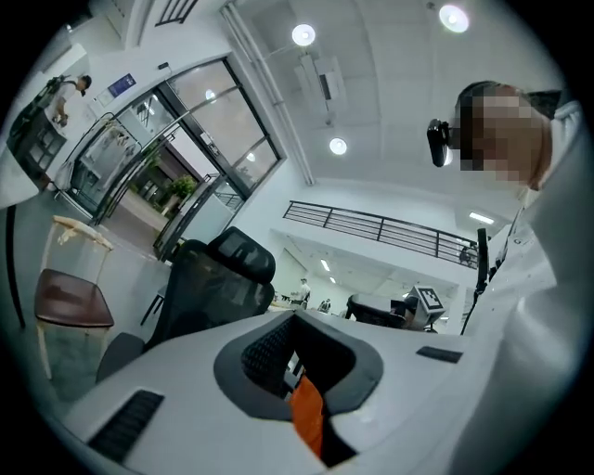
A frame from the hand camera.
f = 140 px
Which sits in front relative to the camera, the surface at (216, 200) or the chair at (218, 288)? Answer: The chair at (218, 288).
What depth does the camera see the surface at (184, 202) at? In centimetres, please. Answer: 292.5 centimetres.
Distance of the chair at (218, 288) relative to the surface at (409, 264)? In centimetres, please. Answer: 356.5 centimetres.
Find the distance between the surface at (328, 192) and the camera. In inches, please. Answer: 183.9 inches.
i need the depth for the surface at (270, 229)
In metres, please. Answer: 4.488 metres.
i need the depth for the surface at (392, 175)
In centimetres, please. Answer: 408.6 centimetres.
